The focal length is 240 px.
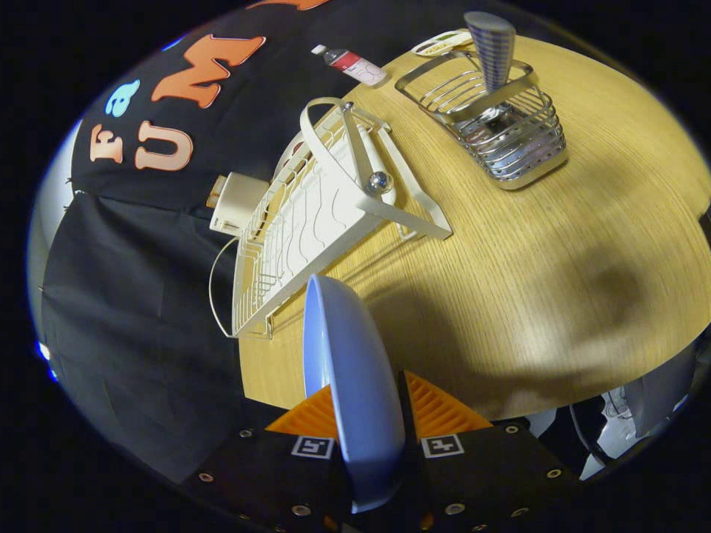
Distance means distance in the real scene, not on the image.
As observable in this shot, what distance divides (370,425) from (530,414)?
0.388 ft

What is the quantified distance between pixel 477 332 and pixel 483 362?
0.081ft

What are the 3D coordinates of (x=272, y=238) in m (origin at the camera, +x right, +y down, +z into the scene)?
(-0.183, -0.071, 0.512)

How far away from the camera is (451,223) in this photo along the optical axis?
184 mm

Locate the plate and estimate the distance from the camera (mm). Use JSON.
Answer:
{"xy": [351, 371], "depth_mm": 89}

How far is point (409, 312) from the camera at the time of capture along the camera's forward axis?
195mm

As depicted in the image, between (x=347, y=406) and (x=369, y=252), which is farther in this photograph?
(x=369, y=252)

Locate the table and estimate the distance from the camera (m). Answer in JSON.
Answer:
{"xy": [563, 259], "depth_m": 0.109}

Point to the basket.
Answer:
(510, 126)

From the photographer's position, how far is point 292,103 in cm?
56.7

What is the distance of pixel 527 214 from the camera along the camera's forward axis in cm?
13.3

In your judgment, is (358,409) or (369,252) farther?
(369,252)

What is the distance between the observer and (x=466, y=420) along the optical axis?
74mm

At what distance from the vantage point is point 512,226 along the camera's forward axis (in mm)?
141

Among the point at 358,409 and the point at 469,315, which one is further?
the point at 469,315

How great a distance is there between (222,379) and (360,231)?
3.492ft

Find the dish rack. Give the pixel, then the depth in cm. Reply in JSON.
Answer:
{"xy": [310, 222], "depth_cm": 38.3}

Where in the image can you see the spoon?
(492, 48)

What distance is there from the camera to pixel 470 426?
0.07 meters

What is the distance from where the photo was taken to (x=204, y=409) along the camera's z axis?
70.3cm

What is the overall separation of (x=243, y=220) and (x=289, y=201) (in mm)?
261

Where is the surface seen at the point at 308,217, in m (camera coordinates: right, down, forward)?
(-0.080, -0.095, 0.395)
